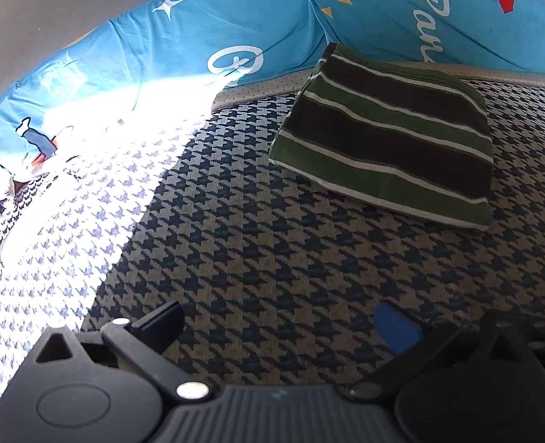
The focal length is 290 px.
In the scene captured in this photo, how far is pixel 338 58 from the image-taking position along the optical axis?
27.1 centimetres

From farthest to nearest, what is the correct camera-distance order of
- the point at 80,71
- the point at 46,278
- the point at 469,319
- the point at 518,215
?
the point at 80,71, the point at 46,278, the point at 518,215, the point at 469,319

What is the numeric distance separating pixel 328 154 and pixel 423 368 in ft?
0.642

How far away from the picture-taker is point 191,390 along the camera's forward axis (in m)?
0.059

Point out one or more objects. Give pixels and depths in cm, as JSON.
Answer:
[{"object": "blue printed cushions", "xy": [178, 43], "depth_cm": 33.4}, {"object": "houndstooth cushion", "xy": [272, 247], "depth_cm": 22.7}, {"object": "striped garment", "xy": [386, 137], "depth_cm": 23.3}, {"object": "seat", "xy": [37, 220], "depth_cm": 31.2}]

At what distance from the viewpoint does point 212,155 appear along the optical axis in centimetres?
30.2

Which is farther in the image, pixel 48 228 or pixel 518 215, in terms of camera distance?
pixel 48 228

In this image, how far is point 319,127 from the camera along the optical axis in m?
0.240

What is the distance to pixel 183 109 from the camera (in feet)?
1.232

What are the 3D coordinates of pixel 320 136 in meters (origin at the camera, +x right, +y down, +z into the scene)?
(0.040, -0.072, 0.238)

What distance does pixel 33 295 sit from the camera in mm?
240

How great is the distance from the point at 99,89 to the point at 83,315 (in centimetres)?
33.4

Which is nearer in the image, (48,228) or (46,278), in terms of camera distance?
(46,278)

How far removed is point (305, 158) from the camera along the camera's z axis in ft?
0.765

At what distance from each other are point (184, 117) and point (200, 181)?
14.1cm

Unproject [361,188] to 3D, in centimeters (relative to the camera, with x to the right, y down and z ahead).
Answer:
(6.9, -2.6, 22.2)

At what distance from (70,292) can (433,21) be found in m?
0.569

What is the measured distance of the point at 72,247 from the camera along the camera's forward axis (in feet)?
0.881
